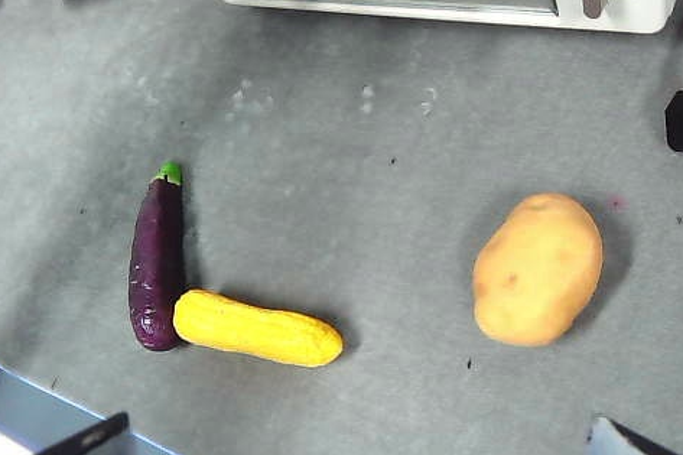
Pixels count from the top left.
the potato located at (536, 269) lateral offset: 3.7 inches right
tool tip to the potato located at (536, 269) along axis: 8.6 inches
